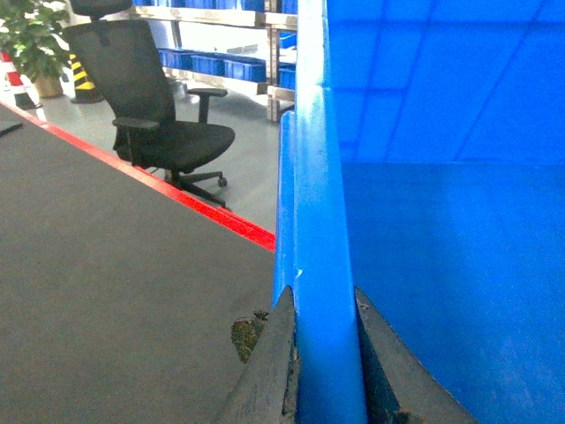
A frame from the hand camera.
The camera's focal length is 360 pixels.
viewer distance to the dark mat at pixel x=107, y=292: 49.9 centimeters
camera depth of the spot at pixel x=88, y=209: 68.1 centimeters
relative depth the spot at pixel x=72, y=248 wrt the spot at pixel x=507, y=31: 36.1 centimeters
depth to the spot at pixel x=235, y=298: 49.2 centimeters
nearer to lens (the spot at pixel x=418, y=287 / the spot at pixel x=108, y=274): The spot at pixel x=418, y=287
3D dist the spot at pixel x=26, y=134 to the dark mat at pixel x=107, y=292: 74.1 centimeters
